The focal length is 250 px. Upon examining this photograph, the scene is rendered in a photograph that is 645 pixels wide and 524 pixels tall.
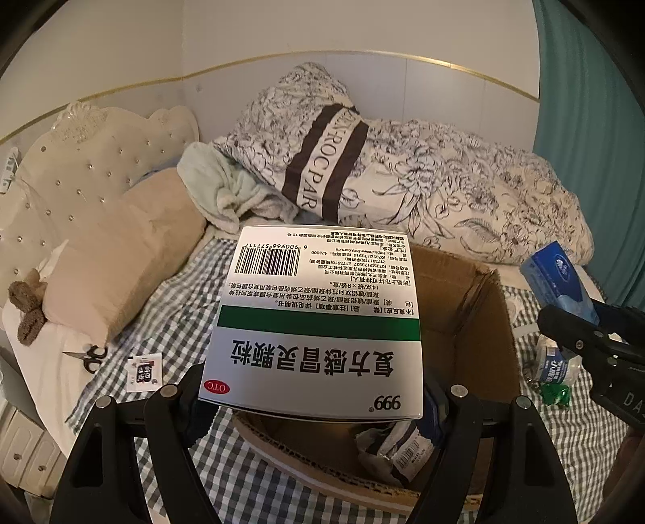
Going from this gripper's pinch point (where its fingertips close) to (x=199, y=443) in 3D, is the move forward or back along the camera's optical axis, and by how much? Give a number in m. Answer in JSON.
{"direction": "forward", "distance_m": 0.106}

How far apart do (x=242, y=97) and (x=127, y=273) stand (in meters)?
1.270

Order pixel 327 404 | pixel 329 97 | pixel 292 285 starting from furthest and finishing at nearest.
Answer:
pixel 329 97
pixel 292 285
pixel 327 404

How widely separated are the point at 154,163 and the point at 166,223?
887 mm

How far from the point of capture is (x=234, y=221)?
2.001 feet

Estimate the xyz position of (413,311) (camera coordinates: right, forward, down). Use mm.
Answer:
(36, 83, 13)

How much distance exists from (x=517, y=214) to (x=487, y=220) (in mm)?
128

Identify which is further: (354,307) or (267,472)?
(267,472)

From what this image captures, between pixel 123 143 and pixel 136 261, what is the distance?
3.144ft

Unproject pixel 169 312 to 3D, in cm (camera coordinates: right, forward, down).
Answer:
(-25.5, 38.9, 6.5)

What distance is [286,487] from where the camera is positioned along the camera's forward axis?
204 millimetres

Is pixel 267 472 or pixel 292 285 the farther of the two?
pixel 267 472

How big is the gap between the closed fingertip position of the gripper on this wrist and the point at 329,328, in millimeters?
53

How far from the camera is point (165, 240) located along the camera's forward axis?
1.525 ft

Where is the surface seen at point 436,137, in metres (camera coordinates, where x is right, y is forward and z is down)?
(0.357, 0.571, -0.401)

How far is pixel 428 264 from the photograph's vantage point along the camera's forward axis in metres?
0.303

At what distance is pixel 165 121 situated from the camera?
104.4cm

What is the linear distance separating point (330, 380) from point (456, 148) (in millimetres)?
760

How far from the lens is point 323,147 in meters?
0.490

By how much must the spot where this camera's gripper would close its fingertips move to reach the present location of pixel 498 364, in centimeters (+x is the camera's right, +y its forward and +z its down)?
(19.3, 6.1, 5.6)

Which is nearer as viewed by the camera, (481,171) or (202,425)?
(202,425)

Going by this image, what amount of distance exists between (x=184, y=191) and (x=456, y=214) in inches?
26.14

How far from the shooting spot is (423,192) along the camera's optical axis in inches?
19.05

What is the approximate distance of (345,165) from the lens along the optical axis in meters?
0.491

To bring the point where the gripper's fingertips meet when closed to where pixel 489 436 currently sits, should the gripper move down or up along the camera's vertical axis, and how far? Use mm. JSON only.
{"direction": "down", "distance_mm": 21}

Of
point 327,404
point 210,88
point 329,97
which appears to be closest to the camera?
point 327,404

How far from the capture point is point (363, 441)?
213mm
